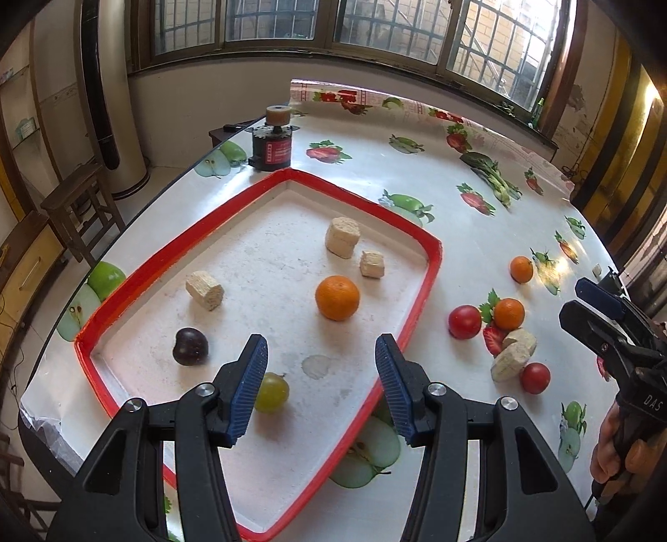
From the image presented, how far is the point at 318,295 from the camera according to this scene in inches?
7.73

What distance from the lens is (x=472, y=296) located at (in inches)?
9.60

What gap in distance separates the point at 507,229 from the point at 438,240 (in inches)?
8.40

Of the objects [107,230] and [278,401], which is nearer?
[278,401]

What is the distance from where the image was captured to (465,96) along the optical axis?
0.90 meters

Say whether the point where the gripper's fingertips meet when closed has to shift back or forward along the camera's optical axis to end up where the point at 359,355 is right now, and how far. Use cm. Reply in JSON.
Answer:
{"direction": "forward", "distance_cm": 6.2}

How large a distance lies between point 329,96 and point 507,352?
0.53 m

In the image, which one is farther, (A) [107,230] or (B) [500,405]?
(A) [107,230]

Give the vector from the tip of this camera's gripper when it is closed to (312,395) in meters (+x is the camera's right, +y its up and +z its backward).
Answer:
(-0.006, -0.052, -0.039)

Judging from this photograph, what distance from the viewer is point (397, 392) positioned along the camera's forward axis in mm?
82

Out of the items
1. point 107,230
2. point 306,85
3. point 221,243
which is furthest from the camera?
point 107,230

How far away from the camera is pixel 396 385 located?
0.275ft

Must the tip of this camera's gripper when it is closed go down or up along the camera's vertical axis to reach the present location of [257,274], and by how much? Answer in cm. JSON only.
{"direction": "up", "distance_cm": 3.4}

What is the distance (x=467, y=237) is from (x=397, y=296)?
6.35 inches

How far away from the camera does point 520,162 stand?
0.50 meters

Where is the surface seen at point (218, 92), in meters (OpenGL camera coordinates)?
(-0.610, 1.077, -1.160)

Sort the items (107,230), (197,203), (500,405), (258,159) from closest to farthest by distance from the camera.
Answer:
(500,405)
(197,203)
(258,159)
(107,230)

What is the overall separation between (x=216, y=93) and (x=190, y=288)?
1.55 metres

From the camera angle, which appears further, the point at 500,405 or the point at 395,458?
the point at 395,458

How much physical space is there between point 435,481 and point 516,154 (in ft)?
2.51

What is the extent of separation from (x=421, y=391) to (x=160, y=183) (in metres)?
2.03

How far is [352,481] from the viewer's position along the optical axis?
13.3 cm

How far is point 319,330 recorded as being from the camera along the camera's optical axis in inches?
7.94

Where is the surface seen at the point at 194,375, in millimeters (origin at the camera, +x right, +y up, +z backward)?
(-93, -76, -164)

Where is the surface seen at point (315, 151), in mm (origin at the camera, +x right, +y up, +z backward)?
(-8, 205, -396)

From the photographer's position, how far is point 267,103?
3.920 feet

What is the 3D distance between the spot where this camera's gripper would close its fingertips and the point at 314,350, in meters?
0.07
